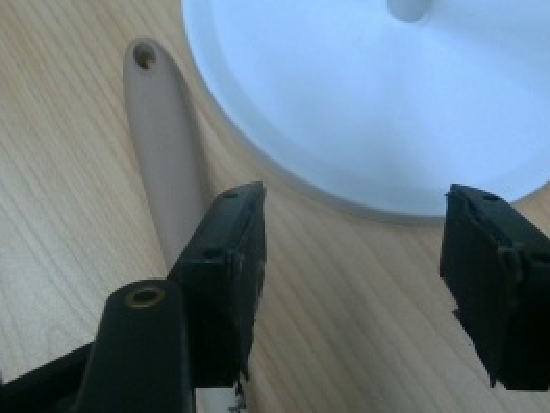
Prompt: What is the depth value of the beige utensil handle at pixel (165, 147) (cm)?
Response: 18.5 centimeters

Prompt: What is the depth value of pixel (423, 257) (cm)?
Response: 18.9 centimeters

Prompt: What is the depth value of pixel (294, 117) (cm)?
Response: 19.0 centimeters

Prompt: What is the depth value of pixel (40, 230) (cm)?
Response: 18.0 centimeters

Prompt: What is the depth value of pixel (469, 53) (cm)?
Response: 20.6 centimeters

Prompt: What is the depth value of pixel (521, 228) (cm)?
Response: 7.8 centimeters

